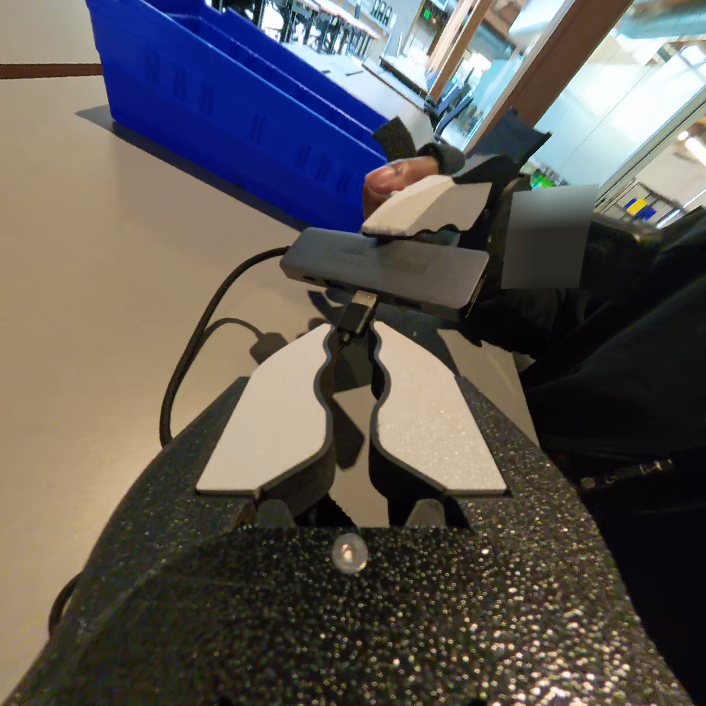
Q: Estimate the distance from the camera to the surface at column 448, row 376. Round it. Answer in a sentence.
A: The surface at column 448, row 376 has a depth from the camera of 10 cm.
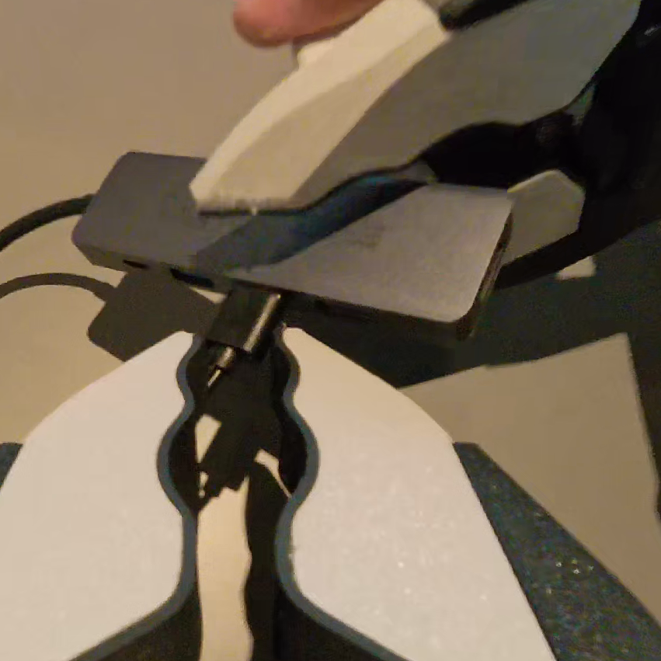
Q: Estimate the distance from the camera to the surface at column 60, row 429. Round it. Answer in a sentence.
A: The surface at column 60, row 429 has a depth from the camera of 9 cm.
